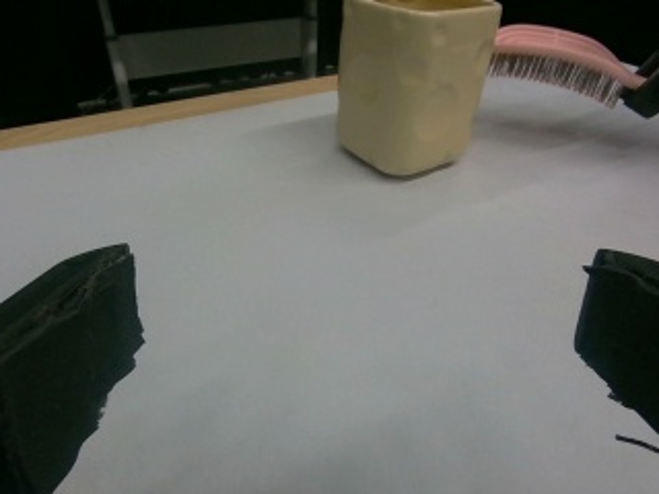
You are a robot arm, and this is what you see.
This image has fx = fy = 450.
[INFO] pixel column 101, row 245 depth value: 25.2 cm
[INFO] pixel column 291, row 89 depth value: 52.5 cm
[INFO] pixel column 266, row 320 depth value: 21.5 cm
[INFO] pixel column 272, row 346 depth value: 20.2 cm
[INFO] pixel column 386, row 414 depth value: 17.9 cm
